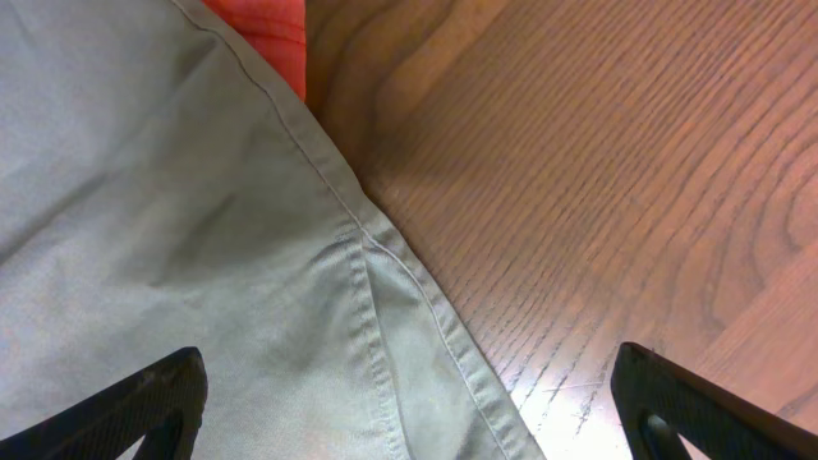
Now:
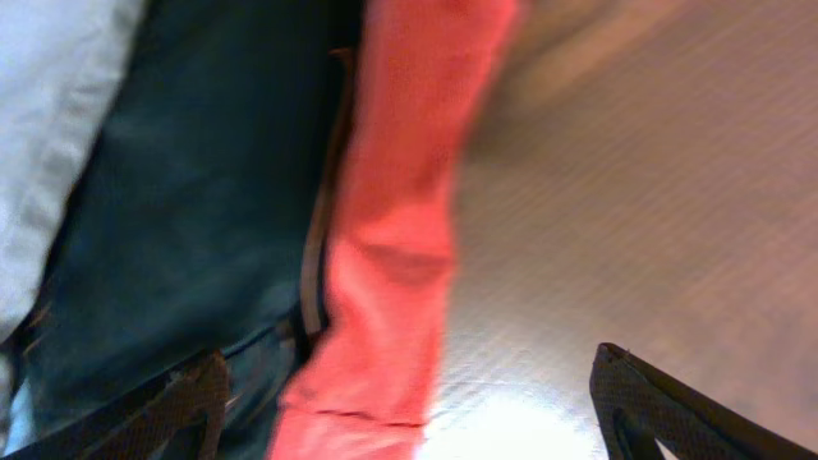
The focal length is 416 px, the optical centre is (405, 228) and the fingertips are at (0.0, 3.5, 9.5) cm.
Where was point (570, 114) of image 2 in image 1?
[439, 115]
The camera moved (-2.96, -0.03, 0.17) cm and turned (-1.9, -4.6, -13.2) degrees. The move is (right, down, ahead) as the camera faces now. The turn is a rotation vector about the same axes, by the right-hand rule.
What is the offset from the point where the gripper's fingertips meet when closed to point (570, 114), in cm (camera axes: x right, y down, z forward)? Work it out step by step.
In image 1: (439, 115)
Lens distortion: small
With the camera's turn undone = (439, 115) rotated by (1.9, 4.6, 13.2) degrees = (500, 114)
Shift in x = 500 - 570 = -70 px
Pixels from centre = 500 - 405 = 95 px
Depth = (focal length × move right - pixels from centre × move ahead) / shift = (416 × (-2.96) - 95 × 0.17) / (-70) = (-1231.36 - 16.15) / (-70) = -1247.51 / (-70) = 17.8 cm
Right of the camera = (x - centre x) × depth / focal length = (570 - 405) × 17.8 / 416 = 7.1 cm
Down from the camera = (y - centre y) × depth / focal length = (114 - 228) × 17.8 / 416 = -4.9 cm
From the fingertips = (right, down, depth) - fingertips = (7.1, -4.9, 17.8) - (0.0, 3.5, 9.5) = (7.1, -8.4, 8.3) cm
Between the fingers? no
